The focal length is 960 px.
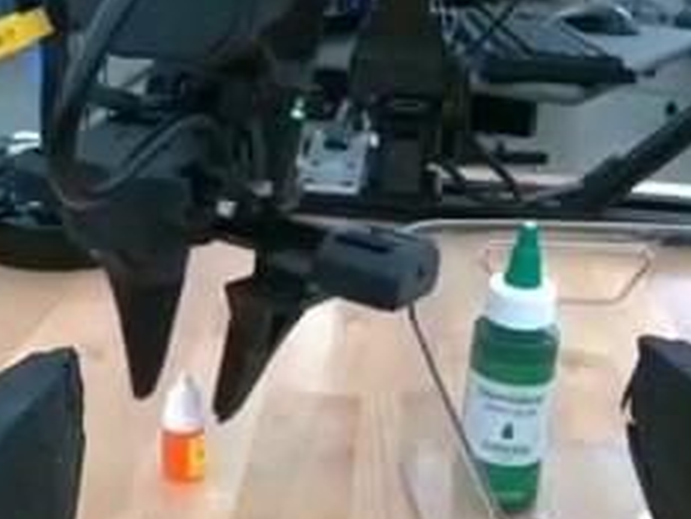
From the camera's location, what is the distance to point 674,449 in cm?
10.0

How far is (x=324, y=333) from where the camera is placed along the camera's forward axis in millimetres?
579

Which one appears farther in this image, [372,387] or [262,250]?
[372,387]

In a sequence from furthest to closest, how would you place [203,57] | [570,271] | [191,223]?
[570,271] → [191,223] → [203,57]

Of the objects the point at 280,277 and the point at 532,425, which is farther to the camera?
the point at 532,425

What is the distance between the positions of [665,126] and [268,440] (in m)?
0.474

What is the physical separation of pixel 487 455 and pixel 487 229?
37.4cm

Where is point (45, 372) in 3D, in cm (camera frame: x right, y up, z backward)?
(-3.0, -1.1, -9.5)

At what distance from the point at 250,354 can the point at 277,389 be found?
4.96 inches

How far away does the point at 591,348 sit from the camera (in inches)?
23.23

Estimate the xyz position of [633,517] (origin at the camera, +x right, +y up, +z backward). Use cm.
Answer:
(12.2, -11.0, -43.2)

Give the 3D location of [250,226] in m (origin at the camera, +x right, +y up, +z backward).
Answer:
(-0.038, 0.013, -0.376)

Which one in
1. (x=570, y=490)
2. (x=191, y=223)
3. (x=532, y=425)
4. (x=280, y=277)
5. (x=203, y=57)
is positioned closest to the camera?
(x=203, y=57)

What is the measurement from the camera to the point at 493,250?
28.74 inches

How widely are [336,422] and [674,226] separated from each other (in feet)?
1.330

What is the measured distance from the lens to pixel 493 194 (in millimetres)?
791

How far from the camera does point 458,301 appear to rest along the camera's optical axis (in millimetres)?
636

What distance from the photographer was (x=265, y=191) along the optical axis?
1.223 ft

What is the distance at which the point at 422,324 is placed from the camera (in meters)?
0.602

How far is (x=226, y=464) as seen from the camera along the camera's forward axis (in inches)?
17.41

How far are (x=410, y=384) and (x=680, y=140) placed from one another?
381mm

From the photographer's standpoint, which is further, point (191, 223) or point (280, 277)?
point (280, 277)

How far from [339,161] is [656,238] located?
259 millimetres
